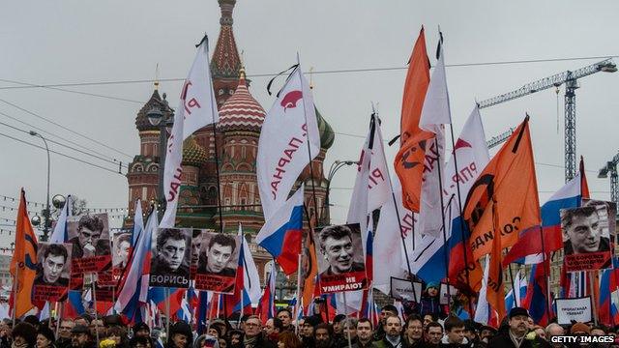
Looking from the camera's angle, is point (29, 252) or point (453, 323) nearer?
point (453, 323)

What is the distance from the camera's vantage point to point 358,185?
1427 cm

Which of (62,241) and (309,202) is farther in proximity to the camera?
(309,202)

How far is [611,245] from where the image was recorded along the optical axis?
13273 mm

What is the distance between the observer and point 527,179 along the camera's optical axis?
46.2 feet

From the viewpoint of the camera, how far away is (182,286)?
13445 mm

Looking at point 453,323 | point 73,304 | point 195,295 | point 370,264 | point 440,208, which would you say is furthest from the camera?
point 195,295

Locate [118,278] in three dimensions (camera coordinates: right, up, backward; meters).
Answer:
(-2.81, -1.54, -16.98)

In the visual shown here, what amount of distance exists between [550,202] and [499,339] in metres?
6.84

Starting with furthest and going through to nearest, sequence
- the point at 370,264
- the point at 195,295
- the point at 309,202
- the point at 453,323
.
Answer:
the point at 309,202, the point at 195,295, the point at 370,264, the point at 453,323

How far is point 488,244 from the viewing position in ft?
44.2

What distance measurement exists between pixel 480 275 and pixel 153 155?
222ft

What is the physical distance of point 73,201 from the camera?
4050cm

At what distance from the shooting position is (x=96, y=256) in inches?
593

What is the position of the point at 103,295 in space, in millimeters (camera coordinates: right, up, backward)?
(-3124, -1845, -17578)

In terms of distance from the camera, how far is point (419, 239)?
16.7 meters

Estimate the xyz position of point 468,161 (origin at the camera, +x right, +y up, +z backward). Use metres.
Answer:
(2.16, 0.16, -15.67)

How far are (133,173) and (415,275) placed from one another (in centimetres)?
6606

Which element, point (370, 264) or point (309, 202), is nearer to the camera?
point (370, 264)

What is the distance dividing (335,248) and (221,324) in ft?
5.37

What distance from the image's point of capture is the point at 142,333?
444 inches

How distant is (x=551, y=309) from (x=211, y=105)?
6228mm

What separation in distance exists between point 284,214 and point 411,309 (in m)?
2.19
